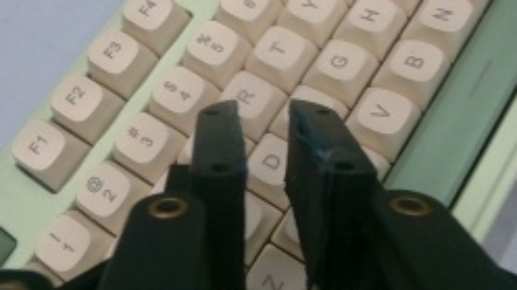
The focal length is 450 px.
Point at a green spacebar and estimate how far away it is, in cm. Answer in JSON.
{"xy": [436, 159], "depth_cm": 12.2}
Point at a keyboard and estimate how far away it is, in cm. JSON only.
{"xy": [413, 21], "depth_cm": 13.9}
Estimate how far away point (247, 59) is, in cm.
14.5
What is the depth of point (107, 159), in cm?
14.3
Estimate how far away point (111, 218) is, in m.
0.131
